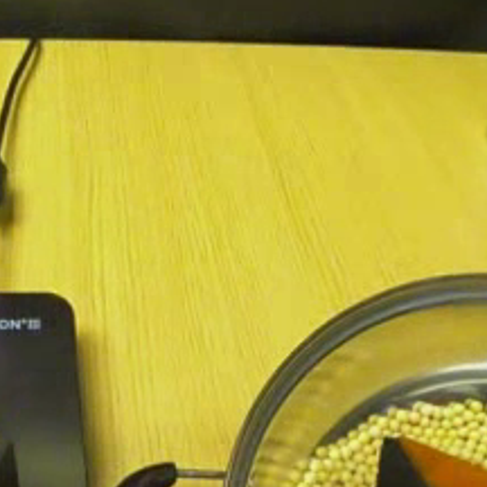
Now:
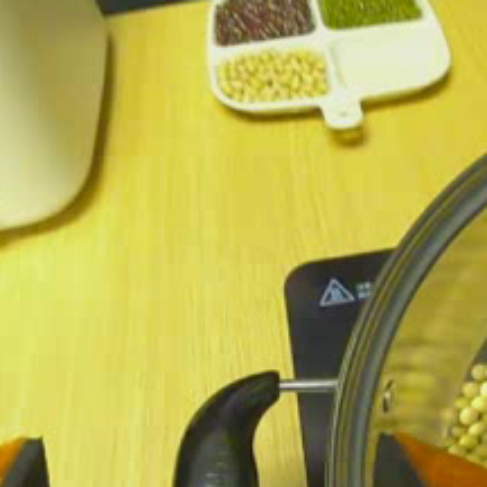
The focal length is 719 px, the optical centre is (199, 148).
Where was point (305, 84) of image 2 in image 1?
out of view
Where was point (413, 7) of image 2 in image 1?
out of view
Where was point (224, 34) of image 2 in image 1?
out of view
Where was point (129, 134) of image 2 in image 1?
out of view
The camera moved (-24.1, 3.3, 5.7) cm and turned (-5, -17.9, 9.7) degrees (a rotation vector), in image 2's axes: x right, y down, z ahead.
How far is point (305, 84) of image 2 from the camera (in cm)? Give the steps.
Match in image 1: out of view, so can't triangulate
Depth by eye: about 43.0 cm
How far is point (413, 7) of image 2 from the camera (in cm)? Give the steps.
Match in image 1: out of view, so can't triangulate
Depth by eye: about 47.7 cm
